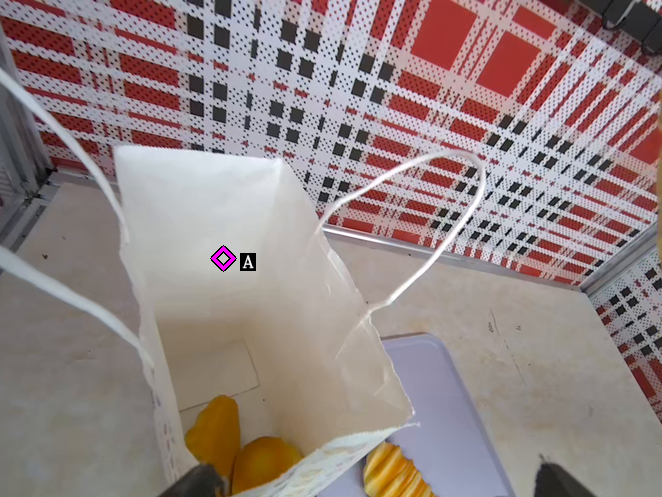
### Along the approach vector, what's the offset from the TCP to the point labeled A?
236mm.

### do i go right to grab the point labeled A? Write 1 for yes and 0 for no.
0

